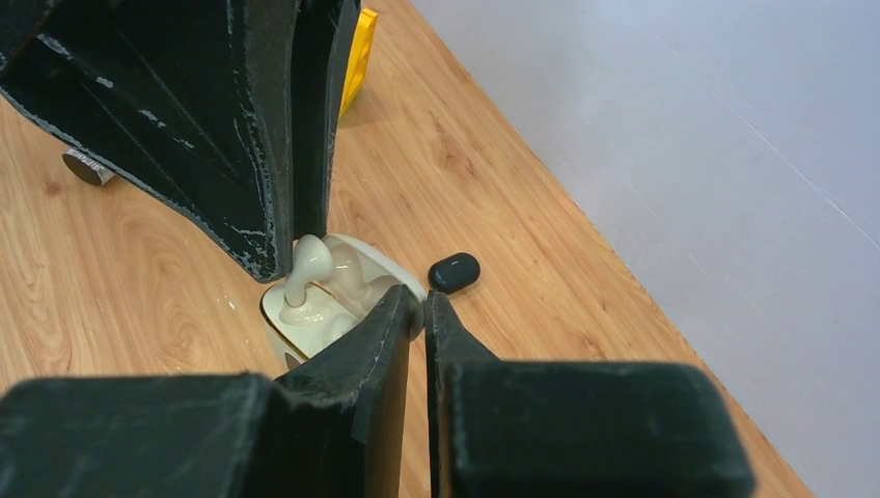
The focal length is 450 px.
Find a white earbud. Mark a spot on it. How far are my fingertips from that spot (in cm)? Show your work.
Where the fingertips would meet: at (417, 300), depth: about 14.9 cm
White earbud: at (312, 259), depth: about 14.4 cm
Ahead = object depth - fingertip depth = 14.4 - 14.9 = -0.5 cm
Right of the fingertips: about -3.4 cm
Down from the fingertips: about -1.4 cm
Distance = sqrt(ahead^2 + right^2 + down^2) = sqrt((-0.5)^2 + (-3.4)^2 + (-1.4)^2) = 3.7 cm
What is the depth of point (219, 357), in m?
0.38
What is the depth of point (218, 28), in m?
0.09
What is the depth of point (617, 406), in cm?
3.2
